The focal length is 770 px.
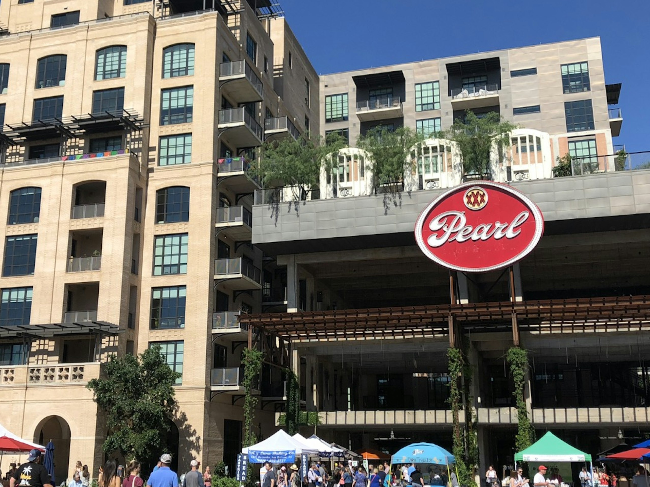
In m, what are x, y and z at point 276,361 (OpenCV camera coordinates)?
(-2.85, 6.91, 45.25)

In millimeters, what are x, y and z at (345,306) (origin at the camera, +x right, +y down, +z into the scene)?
(1609, 5037, 61820)

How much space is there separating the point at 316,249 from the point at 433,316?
9763 millimetres

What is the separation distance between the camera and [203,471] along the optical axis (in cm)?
4147

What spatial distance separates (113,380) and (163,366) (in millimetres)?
2877

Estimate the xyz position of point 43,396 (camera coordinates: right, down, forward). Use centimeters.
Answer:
(-1554, 845, 4229)

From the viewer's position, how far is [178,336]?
4613 cm

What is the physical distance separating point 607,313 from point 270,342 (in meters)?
18.5

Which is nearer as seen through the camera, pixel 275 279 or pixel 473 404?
pixel 473 404

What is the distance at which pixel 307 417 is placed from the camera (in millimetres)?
43533

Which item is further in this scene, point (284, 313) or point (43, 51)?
point (43, 51)

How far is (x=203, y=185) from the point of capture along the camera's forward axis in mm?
48668

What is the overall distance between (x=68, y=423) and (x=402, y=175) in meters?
23.8

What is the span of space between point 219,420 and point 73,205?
1637cm

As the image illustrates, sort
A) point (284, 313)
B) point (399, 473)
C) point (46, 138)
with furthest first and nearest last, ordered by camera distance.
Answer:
point (46, 138) → point (284, 313) → point (399, 473)

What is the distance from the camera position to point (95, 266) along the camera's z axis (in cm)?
4653

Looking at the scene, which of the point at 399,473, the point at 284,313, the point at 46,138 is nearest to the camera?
the point at 399,473

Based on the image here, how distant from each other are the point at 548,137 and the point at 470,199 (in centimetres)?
757

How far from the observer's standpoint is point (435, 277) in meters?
55.8

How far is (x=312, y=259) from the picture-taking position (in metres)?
48.6

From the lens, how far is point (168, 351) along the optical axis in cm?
4611

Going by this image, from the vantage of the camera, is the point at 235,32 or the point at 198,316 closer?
the point at 198,316

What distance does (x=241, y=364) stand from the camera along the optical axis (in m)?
47.9
